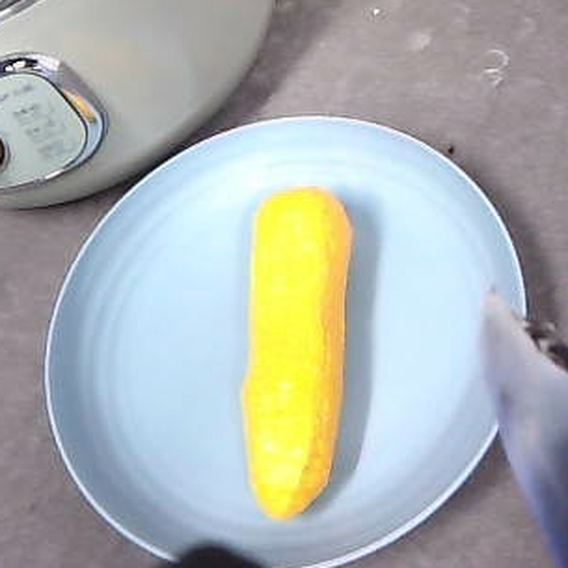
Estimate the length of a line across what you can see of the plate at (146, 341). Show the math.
Actual size ≈ 18.8 cm
Edges: (229, 546), (339, 118)
Size in the image = √((339 - 229)² + (546 - 118)²) = 442 px
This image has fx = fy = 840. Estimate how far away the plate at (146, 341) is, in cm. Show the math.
Distance from the camera = focal length · actual size / size in the image = 840 · 18.8 / 442 = 35.7 cm
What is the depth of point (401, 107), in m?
0.410
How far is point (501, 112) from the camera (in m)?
0.386
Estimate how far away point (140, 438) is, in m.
0.350
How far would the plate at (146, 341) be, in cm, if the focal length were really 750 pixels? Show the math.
Distance from the camera = focal length · actual size / size in the image = 750 · 18.8 / 442 = 31.9 cm
